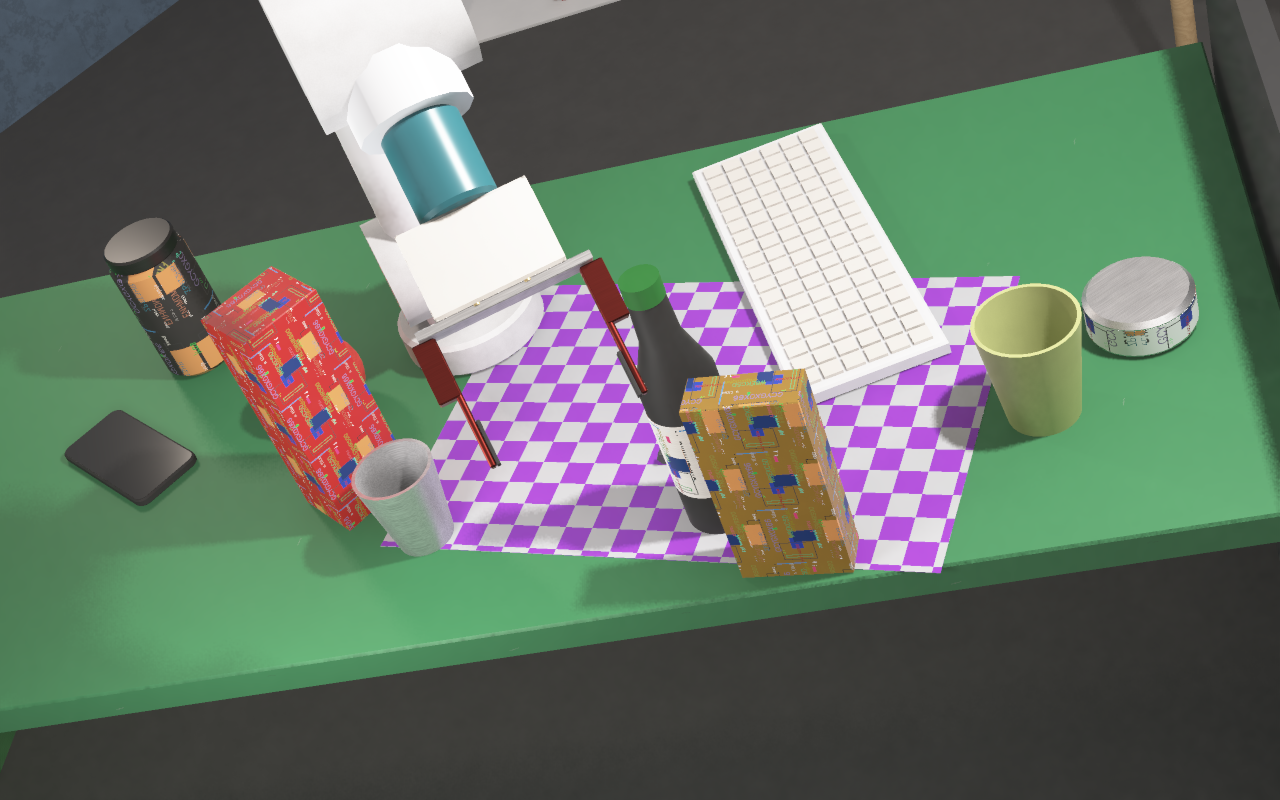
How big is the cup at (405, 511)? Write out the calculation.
Real span ≈ 9.4 cm
Edge pixels: (383, 444), (420, 555)
Apparent span = √((420 − 383)² + (555 − 444)²) = 117 px
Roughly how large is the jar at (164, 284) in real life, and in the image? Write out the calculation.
Real span ≈ 15.4 cm
Edge pixels: (128, 226), (215, 367)
Apparent span = √((215 − 128)² + (367 − 226)²) = 166 px
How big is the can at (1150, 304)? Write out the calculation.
Real span ≈ 8.3 cm
Edge pixels: (1084, 316), (1196, 297)
Apparent span = √((1196 − 1084)² + (316 − 297)²) = 114 px
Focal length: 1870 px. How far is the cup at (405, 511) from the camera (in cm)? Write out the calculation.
Depth = focal length × real span / apparent span = 1870 × 9.4 / 117 = 150.2 cm
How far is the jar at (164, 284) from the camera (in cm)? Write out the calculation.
Depth = focal length × real span / apparent span = 1870 × 15.4 / 166 = 173.5 cm
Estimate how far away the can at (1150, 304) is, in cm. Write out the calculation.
Depth = focal length × real span / apparent span = 1870 × 8.3 / 114 = 136.1 cm
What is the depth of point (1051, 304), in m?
1.379
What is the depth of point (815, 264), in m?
1.595
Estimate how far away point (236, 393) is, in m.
1.739
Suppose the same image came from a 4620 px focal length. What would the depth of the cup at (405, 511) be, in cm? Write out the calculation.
Depth = focal length × real span / apparent span = 4620 × 9.4 / 117 = 371.2 cm
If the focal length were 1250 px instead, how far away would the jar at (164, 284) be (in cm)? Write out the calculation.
Depth = focal length × real span / apparent span = 1250 × 15.4 / 166 = 116.0 cm
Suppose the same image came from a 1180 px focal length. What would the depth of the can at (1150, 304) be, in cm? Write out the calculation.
Depth = focal length × real span / apparent span = 1180 × 8.3 / 114 = 85.9 cm
